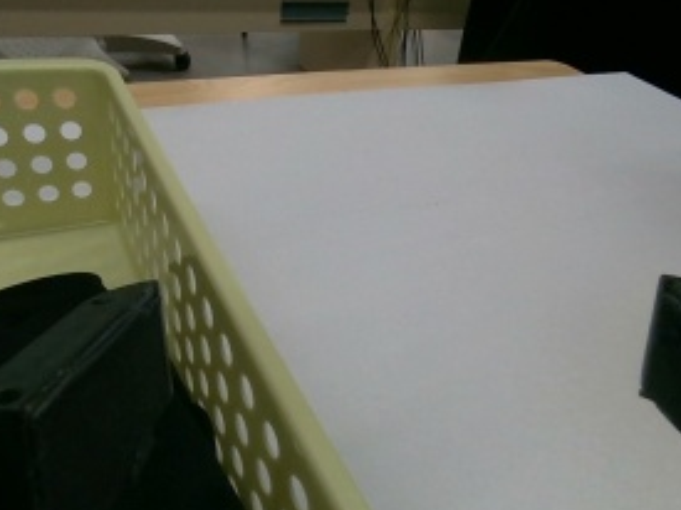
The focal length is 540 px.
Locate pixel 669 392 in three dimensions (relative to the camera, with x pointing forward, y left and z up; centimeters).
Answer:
(8.6, -5.4, -2.3)

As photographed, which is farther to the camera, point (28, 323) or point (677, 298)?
point (28, 323)

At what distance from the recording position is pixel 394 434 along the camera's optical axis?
0.21 metres

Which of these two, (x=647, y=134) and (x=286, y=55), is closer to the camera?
(x=647, y=134)

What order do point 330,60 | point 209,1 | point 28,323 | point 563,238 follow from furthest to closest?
1. point 330,60
2. point 209,1
3. point 563,238
4. point 28,323

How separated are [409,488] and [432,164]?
0.836 ft

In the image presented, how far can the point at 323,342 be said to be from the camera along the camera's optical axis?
24.1 cm

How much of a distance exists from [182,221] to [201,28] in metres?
1.42

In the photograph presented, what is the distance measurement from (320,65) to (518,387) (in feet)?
6.53

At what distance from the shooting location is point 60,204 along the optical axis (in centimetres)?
26.7

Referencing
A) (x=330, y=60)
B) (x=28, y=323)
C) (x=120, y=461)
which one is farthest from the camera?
(x=330, y=60)

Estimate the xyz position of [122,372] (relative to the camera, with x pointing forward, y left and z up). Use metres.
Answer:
(0.076, 0.031, -0.017)

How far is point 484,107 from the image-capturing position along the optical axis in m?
0.49

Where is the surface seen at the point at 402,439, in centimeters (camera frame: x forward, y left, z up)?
(20.7, -2.4, -7.2)

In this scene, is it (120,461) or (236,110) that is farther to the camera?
(236,110)

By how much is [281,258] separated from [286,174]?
0.09m

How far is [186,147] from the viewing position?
1.185ft

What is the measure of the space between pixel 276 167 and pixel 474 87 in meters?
0.27

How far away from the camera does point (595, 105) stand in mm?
552

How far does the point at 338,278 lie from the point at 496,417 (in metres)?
0.10

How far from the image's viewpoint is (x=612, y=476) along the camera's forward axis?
20.7cm

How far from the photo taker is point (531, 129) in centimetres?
47.0

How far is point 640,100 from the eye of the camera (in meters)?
0.58
